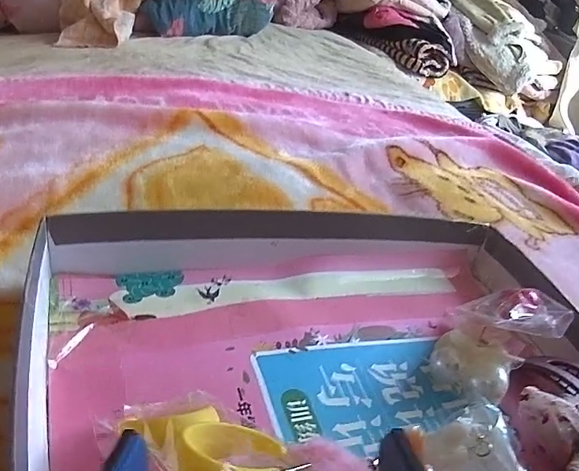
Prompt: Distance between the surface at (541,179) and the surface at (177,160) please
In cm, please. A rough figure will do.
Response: 48 cm.

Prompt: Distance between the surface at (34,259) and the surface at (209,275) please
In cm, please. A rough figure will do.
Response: 10 cm.

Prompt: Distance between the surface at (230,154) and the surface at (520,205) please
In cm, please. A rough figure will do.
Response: 33 cm.

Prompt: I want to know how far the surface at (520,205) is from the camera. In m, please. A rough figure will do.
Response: 0.52 m.

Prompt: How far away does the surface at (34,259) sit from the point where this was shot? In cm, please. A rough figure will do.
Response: 20 cm.

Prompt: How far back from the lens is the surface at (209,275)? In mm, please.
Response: 271 mm.

